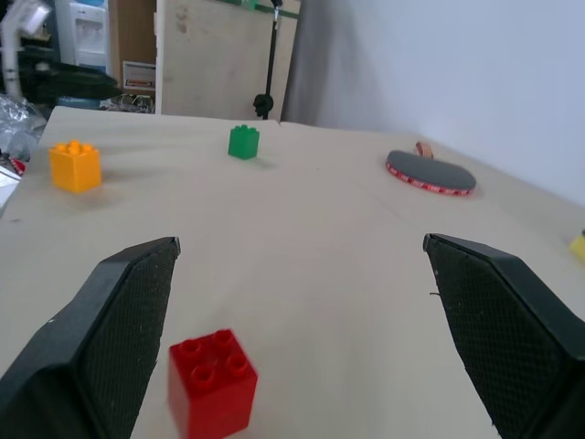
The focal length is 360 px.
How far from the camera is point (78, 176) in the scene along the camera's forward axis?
33.8 cm

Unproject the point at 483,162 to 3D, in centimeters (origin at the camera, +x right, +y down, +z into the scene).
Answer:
(42.1, -11.9, 77.4)

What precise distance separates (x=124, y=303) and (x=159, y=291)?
0.062ft

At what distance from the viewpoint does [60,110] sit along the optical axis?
1.908 feet

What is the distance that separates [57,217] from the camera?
30.4 cm

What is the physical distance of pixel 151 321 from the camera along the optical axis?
0.270ft

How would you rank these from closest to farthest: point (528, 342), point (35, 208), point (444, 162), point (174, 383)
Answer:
point (528, 342), point (174, 383), point (35, 208), point (444, 162)

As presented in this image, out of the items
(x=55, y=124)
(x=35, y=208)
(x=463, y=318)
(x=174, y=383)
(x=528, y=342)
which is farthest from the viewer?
(x=55, y=124)

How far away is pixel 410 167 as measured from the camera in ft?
1.934

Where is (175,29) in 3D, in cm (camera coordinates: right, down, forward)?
(-33.1, -55.3, 105.7)

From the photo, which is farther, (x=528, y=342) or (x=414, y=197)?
(x=414, y=197)

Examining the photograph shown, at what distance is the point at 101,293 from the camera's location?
0.066 metres

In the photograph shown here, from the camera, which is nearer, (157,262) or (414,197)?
(157,262)

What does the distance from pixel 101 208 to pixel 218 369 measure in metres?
0.236

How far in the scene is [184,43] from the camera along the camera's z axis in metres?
1.086

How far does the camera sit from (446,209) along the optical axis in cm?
47.9

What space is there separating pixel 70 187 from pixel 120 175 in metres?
0.058

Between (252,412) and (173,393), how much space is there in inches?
1.66

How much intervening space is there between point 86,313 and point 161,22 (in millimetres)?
1178

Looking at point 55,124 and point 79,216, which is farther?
point 55,124

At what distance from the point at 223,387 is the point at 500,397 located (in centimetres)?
10.9

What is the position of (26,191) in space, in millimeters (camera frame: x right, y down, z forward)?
(-242, -24, 331)

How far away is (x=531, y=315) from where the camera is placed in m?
0.062
